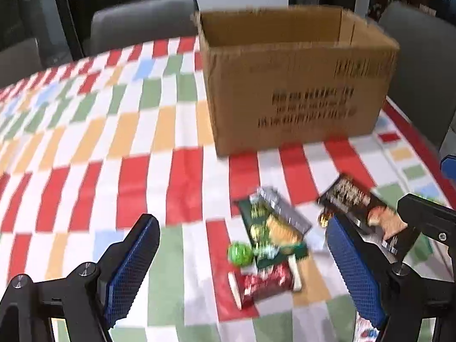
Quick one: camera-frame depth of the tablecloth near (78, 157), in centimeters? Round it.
Estimated at 34 cm.
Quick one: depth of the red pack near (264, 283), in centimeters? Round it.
Estimated at 21 cm.
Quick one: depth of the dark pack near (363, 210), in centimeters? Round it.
Estimated at 25 cm.
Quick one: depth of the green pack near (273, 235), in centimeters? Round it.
Estimated at 25 cm.
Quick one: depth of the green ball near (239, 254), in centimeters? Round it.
Estimated at 22 cm.
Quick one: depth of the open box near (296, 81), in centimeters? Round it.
Estimated at 26 cm.
